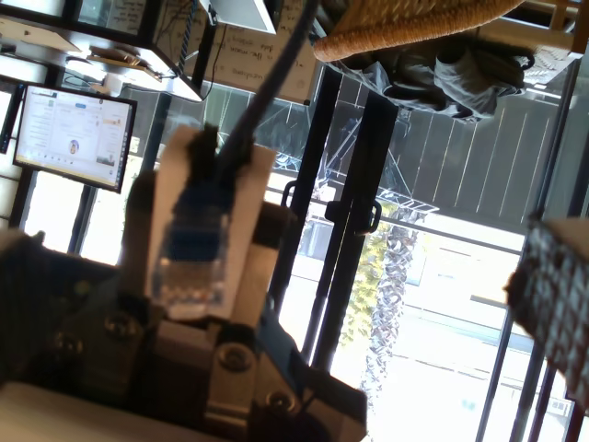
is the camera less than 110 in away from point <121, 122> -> Yes
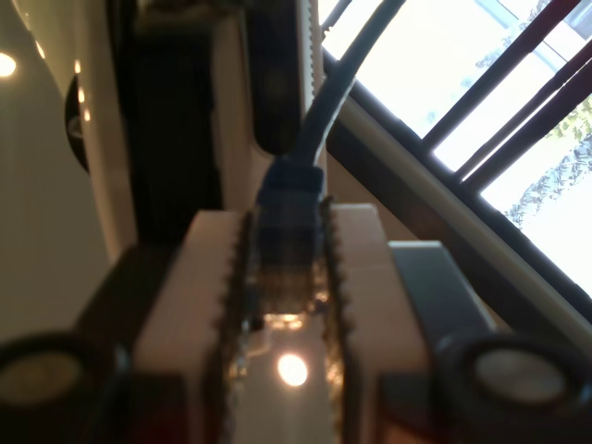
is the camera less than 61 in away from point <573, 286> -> No
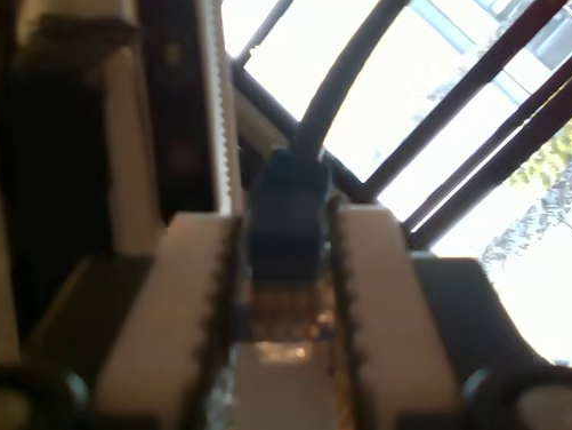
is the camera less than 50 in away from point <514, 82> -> No
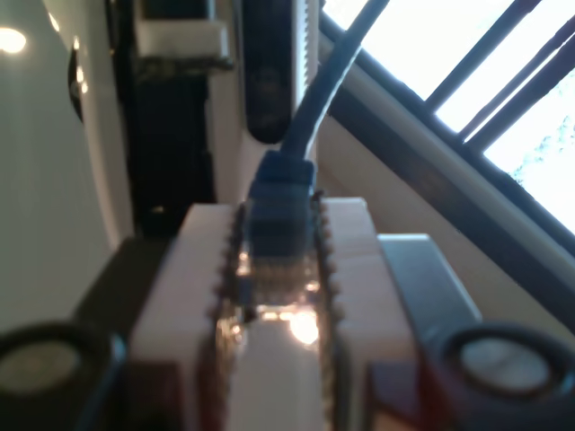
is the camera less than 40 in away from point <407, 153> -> No
